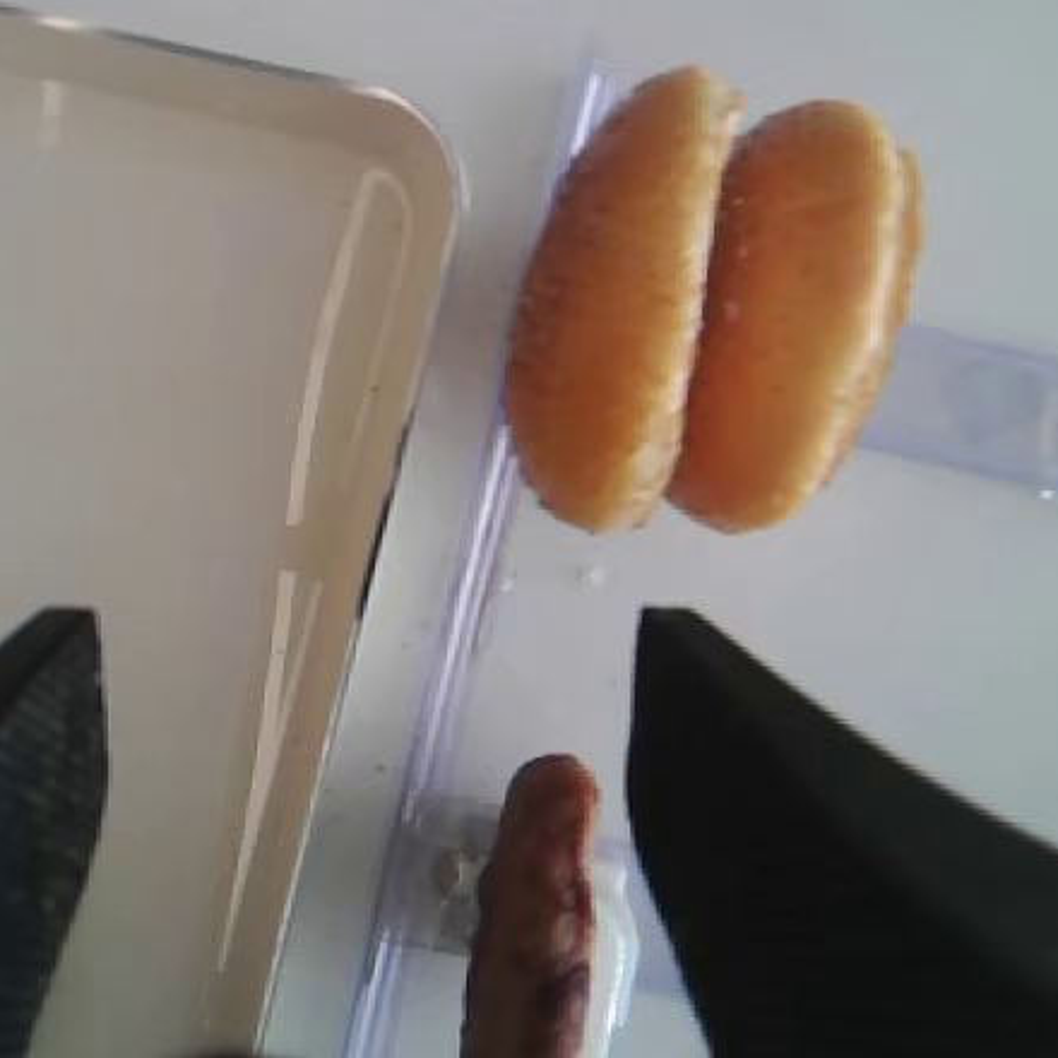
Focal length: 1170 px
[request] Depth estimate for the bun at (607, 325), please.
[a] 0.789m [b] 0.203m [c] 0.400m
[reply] b
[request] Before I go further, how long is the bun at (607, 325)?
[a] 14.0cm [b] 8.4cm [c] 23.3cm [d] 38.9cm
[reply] b
